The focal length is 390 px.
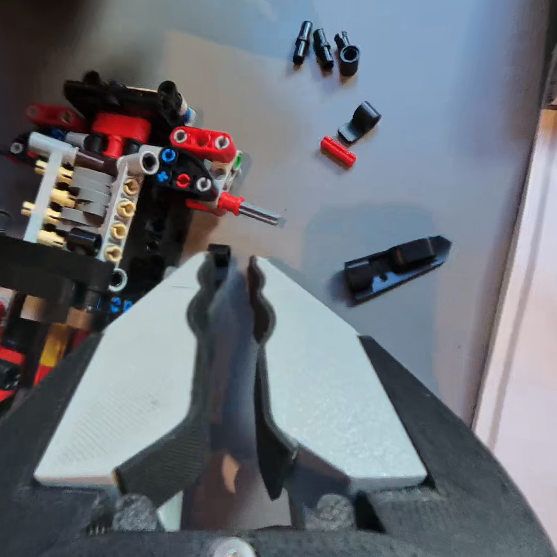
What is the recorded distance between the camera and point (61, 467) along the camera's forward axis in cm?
5.9

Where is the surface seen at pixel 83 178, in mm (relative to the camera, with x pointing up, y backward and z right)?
(35, -132, -71)

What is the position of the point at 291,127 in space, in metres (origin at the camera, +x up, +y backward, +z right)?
(0.061, -0.164, 0.004)

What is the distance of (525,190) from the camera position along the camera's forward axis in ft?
0.49

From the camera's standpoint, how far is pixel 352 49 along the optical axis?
15.9 centimetres

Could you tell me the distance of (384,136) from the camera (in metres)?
0.16

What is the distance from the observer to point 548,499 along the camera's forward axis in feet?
0.42

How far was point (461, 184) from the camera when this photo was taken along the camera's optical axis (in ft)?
0.50

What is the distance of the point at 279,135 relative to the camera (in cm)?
16.4

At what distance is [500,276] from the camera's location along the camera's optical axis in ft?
0.48

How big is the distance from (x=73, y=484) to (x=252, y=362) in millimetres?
94

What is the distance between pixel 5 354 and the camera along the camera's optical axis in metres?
0.13

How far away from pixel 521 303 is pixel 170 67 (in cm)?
17.1

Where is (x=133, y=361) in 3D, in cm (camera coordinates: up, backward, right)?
(-1.9, -8.3, -3.3)
